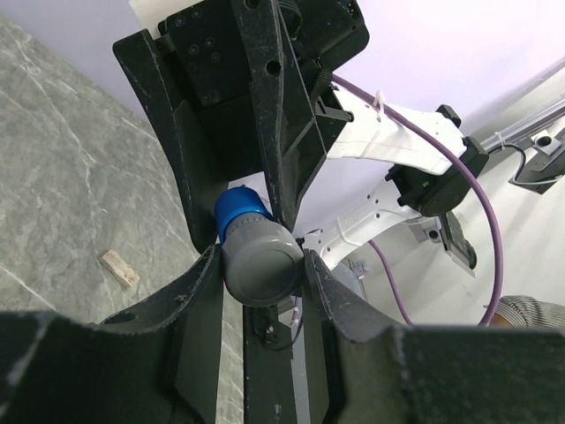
Report the depth value at the point at (470, 155).
A. 0.61 meters B. 0.17 meters C. 0.26 meters D. 0.40 meters
=> D
By how much does the camera's distance to the point at (87, 77) exceed its distance to the point at (212, 319)?
A. 0.11 meters B. 1.14 meters C. 0.24 meters D. 0.52 meters
=> D
How long would a straight line from the point at (62, 138) to the point at (318, 71) be?
A. 0.42 meters B. 0.75 meters C. 0.23 meters
=> A
From where the camera is, is the point at (263, 390) the more distant one compared to the point at (176, 95)?
A. Yes B. No
=> A
Is the point at (62, 138) or the point at (318, 71) the nearer one?
A. the point at (62, 138) B. the point at (318, 71)
=> B
